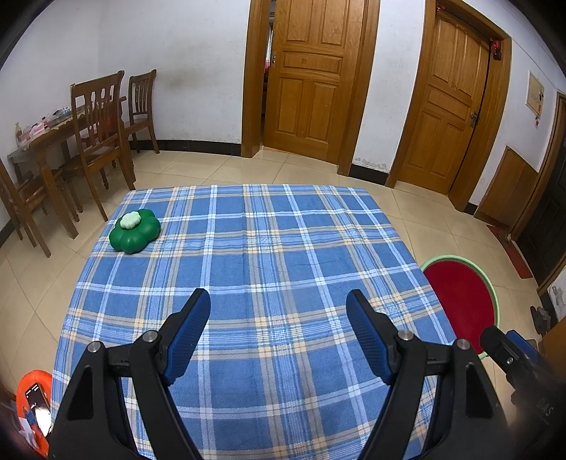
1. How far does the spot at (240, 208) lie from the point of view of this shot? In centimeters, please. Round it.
Looks like 39 centimeters.
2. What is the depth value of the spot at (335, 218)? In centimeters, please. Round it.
About 39 centimeters.
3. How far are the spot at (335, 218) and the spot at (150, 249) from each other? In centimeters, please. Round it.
The distance is about 32 centimeters.
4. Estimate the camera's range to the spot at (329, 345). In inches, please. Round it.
Roughly 9 inches from the viewpoint.
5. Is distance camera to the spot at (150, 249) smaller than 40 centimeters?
Yes
